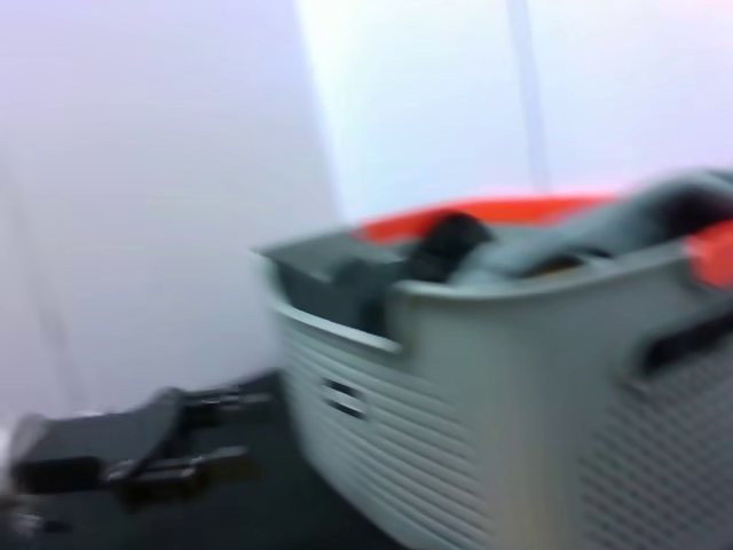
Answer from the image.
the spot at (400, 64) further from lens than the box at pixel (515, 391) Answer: Yep
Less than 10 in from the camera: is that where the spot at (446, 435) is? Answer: Nope
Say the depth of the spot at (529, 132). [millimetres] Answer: 721 mm
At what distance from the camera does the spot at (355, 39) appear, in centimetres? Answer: 85 cm
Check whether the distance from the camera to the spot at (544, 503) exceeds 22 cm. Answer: Yep
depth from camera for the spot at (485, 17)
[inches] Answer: 28 in
